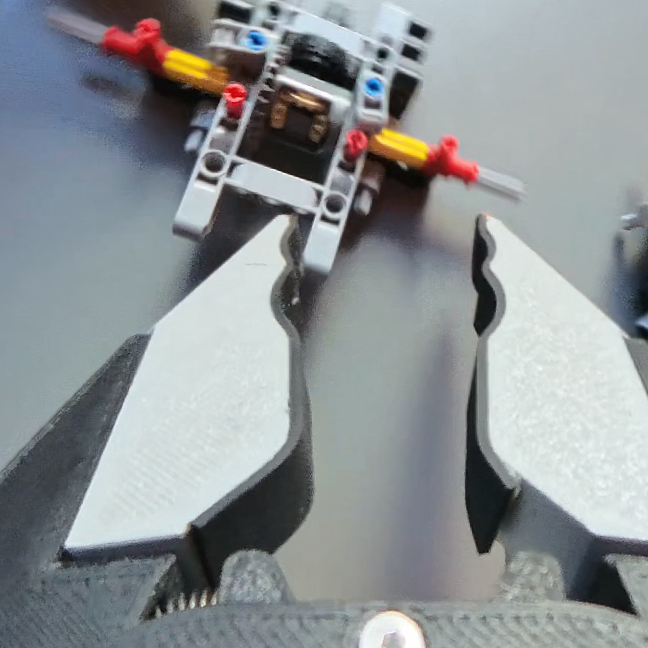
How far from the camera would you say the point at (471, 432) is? around 8 centimetres
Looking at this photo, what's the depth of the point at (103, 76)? around 16 centimetres
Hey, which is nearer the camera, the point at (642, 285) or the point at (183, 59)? the point at (183, 59)
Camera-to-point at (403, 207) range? around 16 centimetres
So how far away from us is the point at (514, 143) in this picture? around 17 centimetres
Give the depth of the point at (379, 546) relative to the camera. around 16 centimetres
